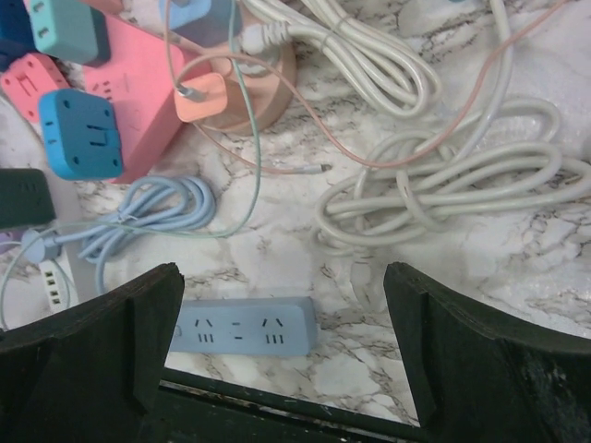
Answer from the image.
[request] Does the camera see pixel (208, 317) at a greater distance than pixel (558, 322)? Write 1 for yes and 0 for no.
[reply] 1
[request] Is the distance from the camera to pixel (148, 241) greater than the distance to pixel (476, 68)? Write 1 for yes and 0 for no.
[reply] 1
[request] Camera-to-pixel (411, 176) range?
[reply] 0.259 m.
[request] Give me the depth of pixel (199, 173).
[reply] 0.343 m.
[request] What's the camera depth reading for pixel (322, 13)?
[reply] 0.238 m.
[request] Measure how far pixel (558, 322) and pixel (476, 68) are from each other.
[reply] 0.184 m.
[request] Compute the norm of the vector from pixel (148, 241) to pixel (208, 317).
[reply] 0.113 m.
